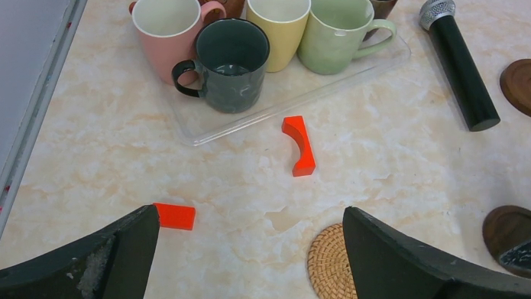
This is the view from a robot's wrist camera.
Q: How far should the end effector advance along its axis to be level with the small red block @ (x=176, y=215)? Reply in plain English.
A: About 0.129 metres, forward only.
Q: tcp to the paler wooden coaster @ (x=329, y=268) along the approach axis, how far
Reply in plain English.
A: Something like 0.077 metres.
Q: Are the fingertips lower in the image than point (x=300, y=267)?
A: No.
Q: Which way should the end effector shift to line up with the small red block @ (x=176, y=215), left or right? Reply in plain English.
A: That's left.
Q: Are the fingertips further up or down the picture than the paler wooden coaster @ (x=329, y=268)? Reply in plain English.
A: The fingertips are further up in the picture.
